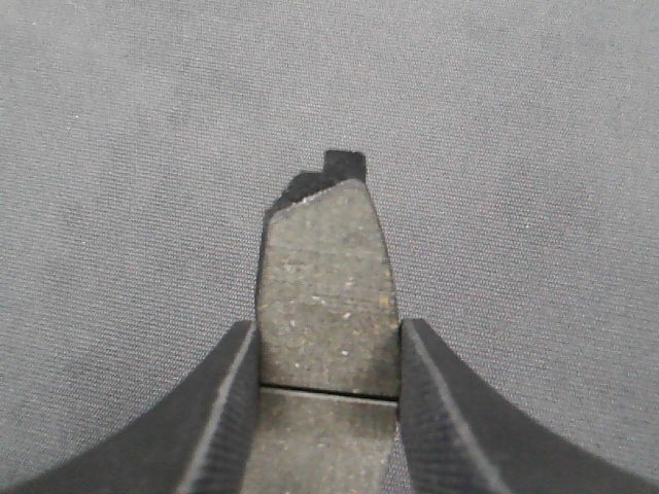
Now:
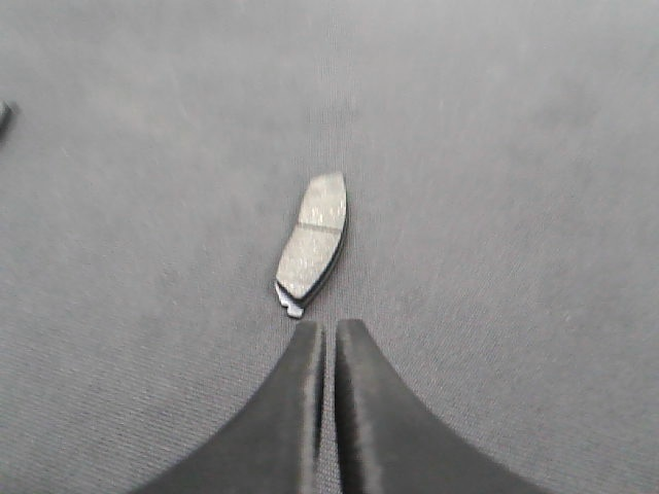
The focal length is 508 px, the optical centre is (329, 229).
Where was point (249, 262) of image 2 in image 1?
[166, 188]
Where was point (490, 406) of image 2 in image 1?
[441, 330]
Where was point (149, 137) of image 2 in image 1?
[28, 34]
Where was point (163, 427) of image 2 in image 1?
[87, 384]
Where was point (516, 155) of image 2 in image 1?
[475, 29]
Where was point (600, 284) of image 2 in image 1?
[566, 183]
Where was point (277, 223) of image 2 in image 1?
[195, 137]
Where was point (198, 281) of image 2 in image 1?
[108, 215]
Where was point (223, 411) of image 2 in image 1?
[153, 360]
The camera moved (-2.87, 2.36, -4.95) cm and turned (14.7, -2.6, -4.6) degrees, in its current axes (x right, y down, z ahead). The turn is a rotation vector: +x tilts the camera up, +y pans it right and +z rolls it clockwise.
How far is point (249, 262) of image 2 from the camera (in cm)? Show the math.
In image 1: (166, 188)
Lens distortion: small
Corrected for the turn = (166, 188) rotated by (-14.7, 2.6, 4.6) degrees = (188, 307)
Disparity in x = 188 - 249 = -61 px
Pixels from centre = 188 - 329 = -141 px
Depth = (focal length * move right - pixels from centre * move ahead) / disparity = (508 * (-2.87) - (-141) * (-4.95)) / (-61) = (-1457.96 - 697.95) / (-61) = -2155.91 / (-61) = 35.3 cm
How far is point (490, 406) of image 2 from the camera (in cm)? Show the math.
In image 1: (441, 330)
Lens distortion: small
Corrected for the turn = (441, 330) rotated by (-14.7, 2.6, 4.6) degrees = (462, 489)
Disparity in y = 489 - 406 = 83 px
Pixels from centre = 489 - 229 = 260 px
Depth = (focal length * move down - pixels from centre * move ahead) / disparity = (508 * 2.36 - 260 * (-4.95)) / 83 = (1198.88 - (-1287)) / 83 = 2485.88 / 83 = 30.0 cm
